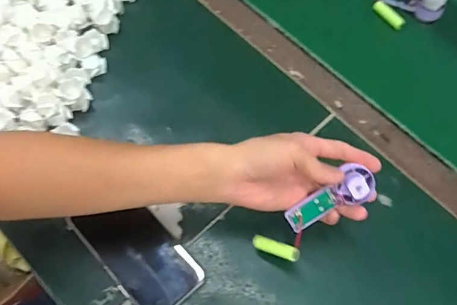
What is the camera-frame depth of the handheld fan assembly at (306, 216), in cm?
41.7
